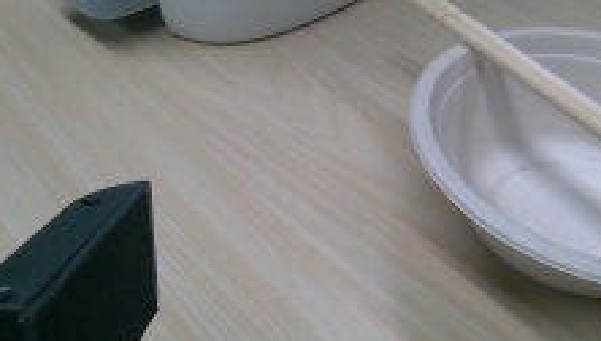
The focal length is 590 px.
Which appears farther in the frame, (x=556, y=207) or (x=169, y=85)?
(x=169, y=85)

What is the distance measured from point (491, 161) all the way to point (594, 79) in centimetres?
5.5

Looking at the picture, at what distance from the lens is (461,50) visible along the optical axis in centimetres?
22.6

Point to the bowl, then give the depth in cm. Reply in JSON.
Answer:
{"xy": [561, 188], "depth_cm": 23.3}

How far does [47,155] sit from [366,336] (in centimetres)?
15.3

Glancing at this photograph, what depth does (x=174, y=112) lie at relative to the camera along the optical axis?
0.27m

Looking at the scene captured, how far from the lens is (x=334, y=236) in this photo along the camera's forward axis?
216 millimetres

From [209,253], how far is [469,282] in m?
0.09

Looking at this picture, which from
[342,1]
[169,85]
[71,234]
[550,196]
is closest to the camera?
[71,234]

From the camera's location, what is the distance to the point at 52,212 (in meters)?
0.23

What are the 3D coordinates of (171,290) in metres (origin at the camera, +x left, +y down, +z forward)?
(0.043, 0.040, 0.199)

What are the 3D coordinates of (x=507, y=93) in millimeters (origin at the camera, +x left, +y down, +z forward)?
(-85, -32, 238)

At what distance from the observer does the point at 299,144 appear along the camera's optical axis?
25.4cm

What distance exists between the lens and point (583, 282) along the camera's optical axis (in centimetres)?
16.6

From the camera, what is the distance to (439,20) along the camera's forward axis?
23.6 cm

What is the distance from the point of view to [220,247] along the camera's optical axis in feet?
0.70

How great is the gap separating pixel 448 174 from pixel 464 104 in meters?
0.06

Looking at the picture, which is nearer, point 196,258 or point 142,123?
point 196,258
